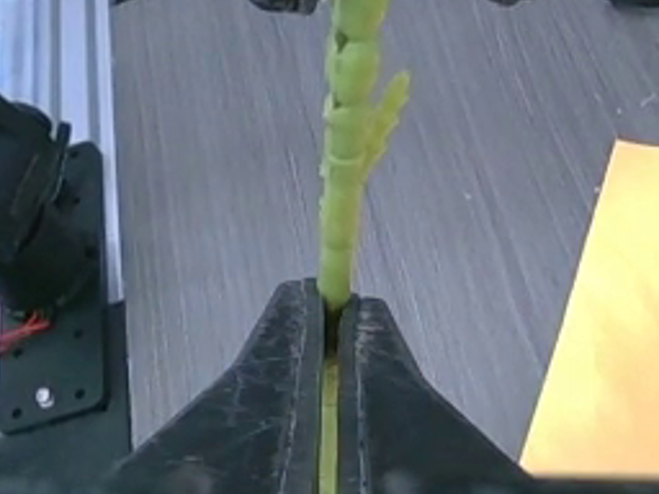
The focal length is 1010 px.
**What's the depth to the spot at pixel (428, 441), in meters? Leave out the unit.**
0.090

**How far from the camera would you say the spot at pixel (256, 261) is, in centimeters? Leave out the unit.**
60.5

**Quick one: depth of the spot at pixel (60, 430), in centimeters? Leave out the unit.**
57.8

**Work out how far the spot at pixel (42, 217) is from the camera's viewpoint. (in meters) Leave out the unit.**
0.575

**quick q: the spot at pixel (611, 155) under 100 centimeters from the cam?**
yes

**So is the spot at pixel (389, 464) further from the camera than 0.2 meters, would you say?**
no

